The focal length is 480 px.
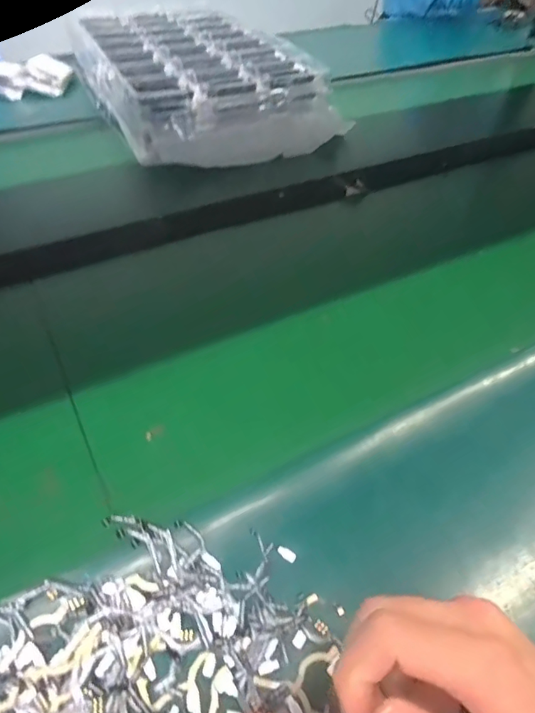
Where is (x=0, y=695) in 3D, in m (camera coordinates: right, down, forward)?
(-0.131, 0.167, 0.238)

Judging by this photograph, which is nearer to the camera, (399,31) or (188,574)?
(188,574)

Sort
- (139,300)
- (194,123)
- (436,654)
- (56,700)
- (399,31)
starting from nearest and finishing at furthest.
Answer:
(436,654), (56,700), (139,300), (194,123), (399,31)

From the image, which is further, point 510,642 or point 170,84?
point 170,84

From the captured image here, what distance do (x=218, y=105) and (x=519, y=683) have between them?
677mm

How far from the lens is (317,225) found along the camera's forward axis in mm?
586

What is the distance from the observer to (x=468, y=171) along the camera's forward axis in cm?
63.7

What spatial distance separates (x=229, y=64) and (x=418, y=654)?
0.764 metres

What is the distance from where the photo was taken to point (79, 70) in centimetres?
80.3

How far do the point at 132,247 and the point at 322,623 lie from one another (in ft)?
1.444

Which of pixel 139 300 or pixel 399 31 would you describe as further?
pixel 399 31

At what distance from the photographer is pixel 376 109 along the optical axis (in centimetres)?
117.4

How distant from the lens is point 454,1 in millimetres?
1161

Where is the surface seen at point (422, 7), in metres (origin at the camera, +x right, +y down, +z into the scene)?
(0.392, -0.884, 1.206)

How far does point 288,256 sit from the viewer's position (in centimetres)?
60.1

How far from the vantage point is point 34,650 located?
25.3 centimetres

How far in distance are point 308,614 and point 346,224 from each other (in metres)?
0.457

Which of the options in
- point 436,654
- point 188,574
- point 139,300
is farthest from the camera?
point 139,300

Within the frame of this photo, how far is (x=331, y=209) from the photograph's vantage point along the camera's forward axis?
0.589 metres

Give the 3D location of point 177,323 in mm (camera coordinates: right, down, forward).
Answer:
(-113, -42, 604)

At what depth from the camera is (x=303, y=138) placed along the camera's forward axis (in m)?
0.677

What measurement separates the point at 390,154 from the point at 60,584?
4.150 ft
